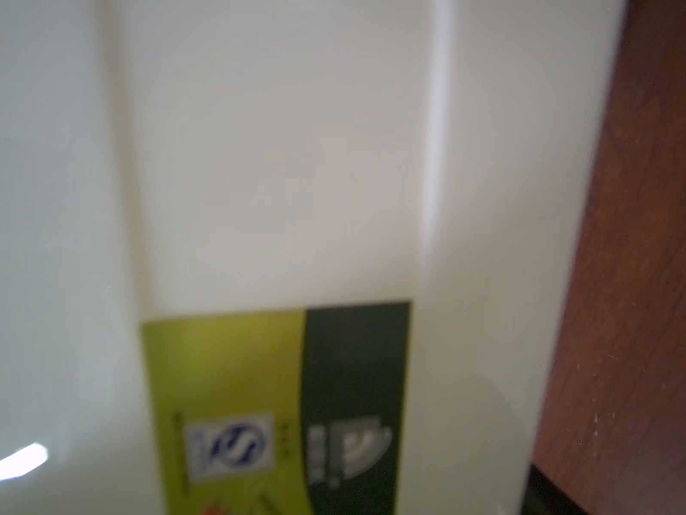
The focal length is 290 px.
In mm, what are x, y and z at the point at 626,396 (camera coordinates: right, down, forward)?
(158, 72, 167)

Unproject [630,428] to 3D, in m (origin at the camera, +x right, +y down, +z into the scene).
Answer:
(0.159, 0.088, 0.166)

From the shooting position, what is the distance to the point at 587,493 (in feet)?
0.589

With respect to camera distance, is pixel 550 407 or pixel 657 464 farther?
pixel 550 407

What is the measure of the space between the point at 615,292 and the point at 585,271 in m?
0.017

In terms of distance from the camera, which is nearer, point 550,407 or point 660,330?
point 660,330

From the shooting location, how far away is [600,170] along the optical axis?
0.580 ft

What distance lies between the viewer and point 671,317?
155 mm

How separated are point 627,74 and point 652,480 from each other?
20.7 cm

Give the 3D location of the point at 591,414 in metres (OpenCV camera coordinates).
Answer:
(0.148, 0.088, 0.179)

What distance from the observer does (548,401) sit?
195 millimetres

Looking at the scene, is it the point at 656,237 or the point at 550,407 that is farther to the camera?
the point at 550,407

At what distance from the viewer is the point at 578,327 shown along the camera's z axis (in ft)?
0.604

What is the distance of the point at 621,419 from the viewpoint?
0.169 meters

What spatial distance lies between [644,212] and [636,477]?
0.442 feet

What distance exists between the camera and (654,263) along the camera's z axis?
6.29 inches

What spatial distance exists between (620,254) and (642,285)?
1.8 cm

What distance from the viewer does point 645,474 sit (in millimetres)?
161

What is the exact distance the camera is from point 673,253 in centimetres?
15.5
